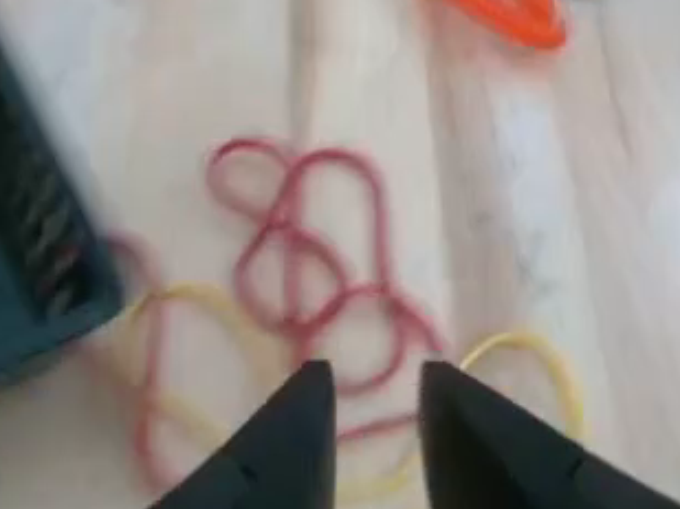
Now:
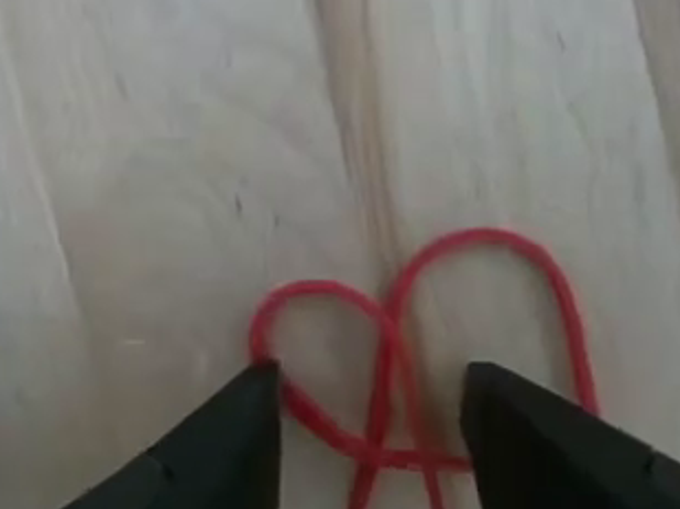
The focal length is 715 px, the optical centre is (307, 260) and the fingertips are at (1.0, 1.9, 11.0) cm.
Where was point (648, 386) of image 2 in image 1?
[412, 250]
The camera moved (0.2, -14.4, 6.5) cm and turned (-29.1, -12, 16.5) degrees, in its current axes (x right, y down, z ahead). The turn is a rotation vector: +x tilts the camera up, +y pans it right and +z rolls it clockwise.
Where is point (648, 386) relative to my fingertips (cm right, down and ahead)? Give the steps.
In image 1: (412, 250)
Lens distortion: small
Corrected for the turn = (412, 250) rotated by (29.1, 12, -16.5) degrees = (536, -225)
Disparity in y = -225 - 386 = -611 px
Pixels from centre = -225 - 260 = -485 px
Depth = (focal length · move down - pixels from centre · move ahead) / disparity = (715 · (-14.4) - (-485) · 6.5) / (-611) = (-10296 - (-3152.5)) / (-611) = -7143.5 / (-611) = 11.7 cm
Right of the camera = (x - centre x) · depth / focal length = (648 - 307) · 11.7 / 715 = 5.6 cm
Down from the camera = (y - centre y) · depth / focal length = (386 - 260) · 11.7 / 715 = 2.1 cm
From the fingertips = (right, down, depth) - fingertips = (5.6, 2.1, 11.7) - (1.0, 1.9, 11.0) = (4.6, 0.2, 0.7) cm
Between the fingers? maybe
